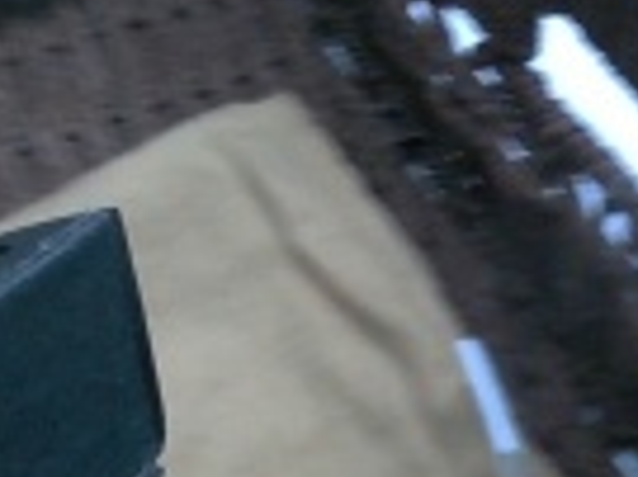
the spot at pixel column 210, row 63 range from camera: 30.3 cm
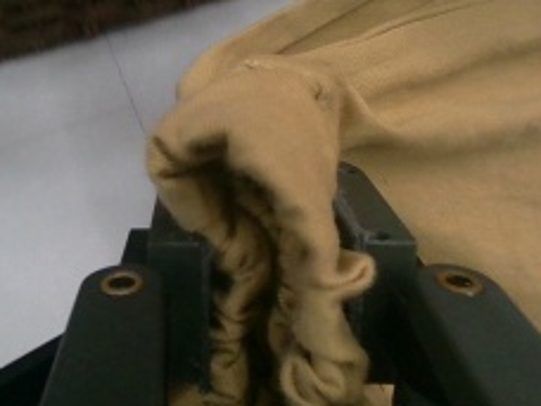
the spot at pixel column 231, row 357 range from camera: 8.3 cm
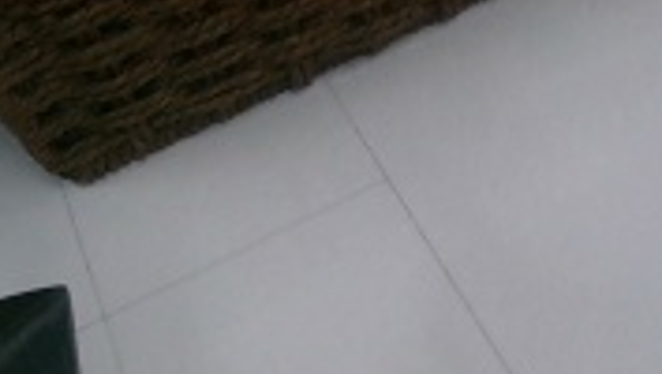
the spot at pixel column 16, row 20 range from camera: 22.5 cm
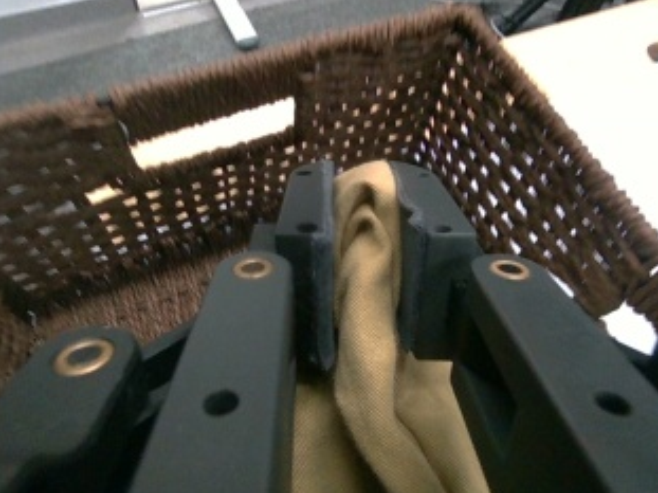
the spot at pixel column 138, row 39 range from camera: 140.0 cm
